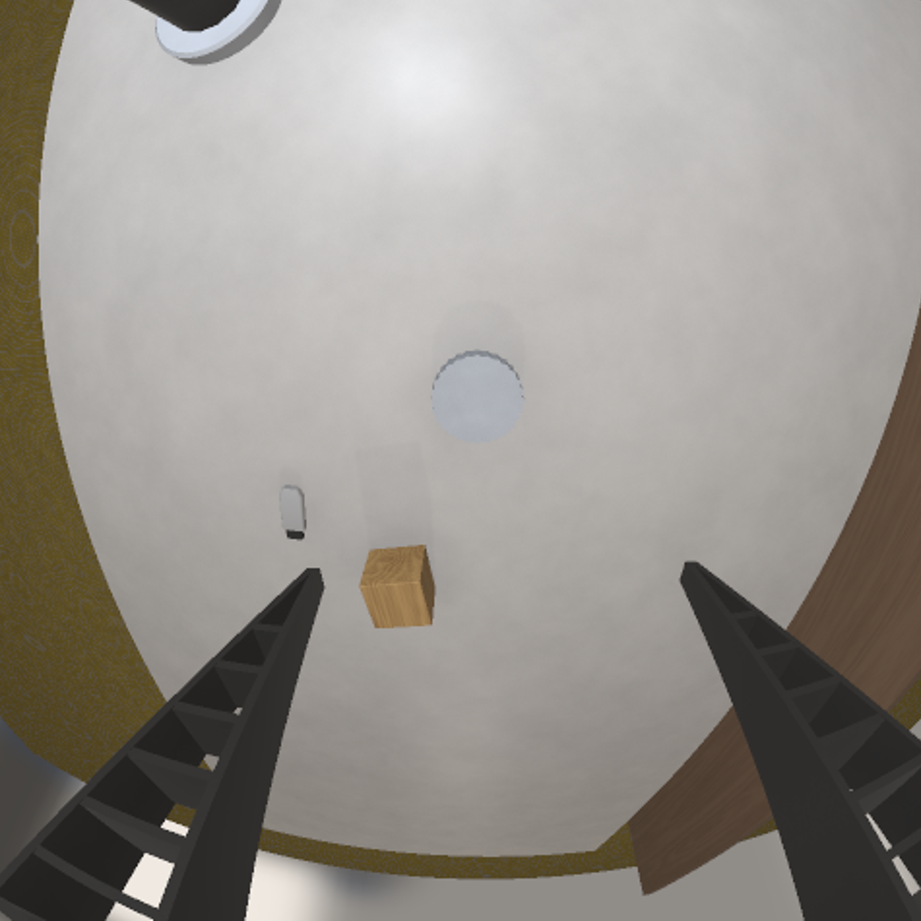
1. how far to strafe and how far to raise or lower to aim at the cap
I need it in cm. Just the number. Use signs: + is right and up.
(-0.6, +0.1)
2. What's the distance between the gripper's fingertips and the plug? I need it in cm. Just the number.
24.1
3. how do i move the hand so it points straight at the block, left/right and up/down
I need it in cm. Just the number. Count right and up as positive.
(-6.1, -12.4)
